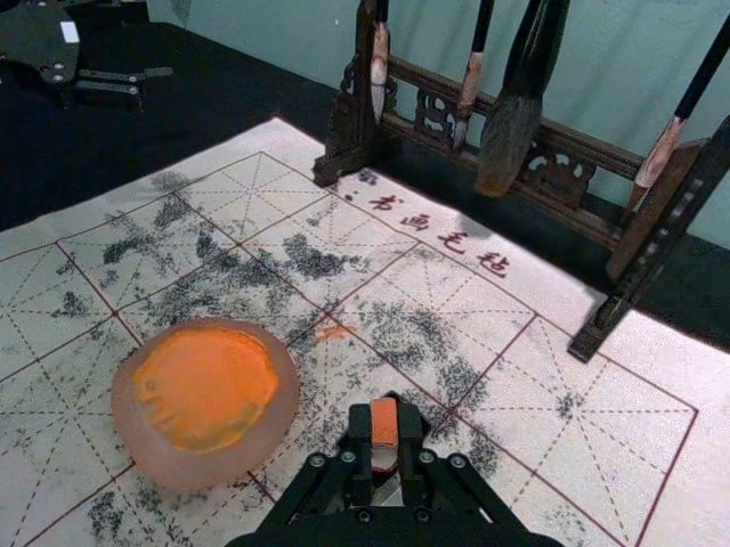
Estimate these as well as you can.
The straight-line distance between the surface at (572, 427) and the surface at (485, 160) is 166 mm.
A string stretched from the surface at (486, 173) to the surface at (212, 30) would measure 565 mm.
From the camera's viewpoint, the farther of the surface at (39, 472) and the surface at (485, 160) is the surface at (485, 160).
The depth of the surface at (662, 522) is 212 mm.
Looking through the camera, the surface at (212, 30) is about 662 mm away.
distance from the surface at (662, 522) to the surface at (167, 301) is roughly 307 mm
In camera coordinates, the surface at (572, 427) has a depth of 244 mm.
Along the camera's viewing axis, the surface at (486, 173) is 290 mm out.
